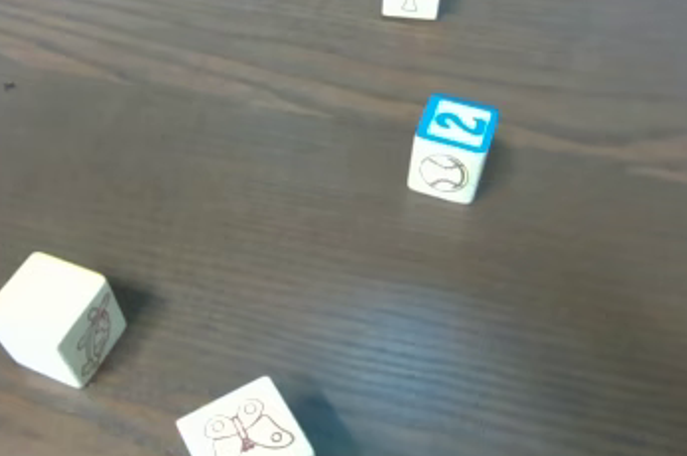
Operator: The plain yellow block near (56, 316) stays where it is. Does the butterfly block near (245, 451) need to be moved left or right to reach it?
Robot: left
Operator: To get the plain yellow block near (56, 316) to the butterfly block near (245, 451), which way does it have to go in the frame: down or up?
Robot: down
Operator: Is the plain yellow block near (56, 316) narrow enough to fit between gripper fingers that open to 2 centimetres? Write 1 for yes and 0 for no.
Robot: 0
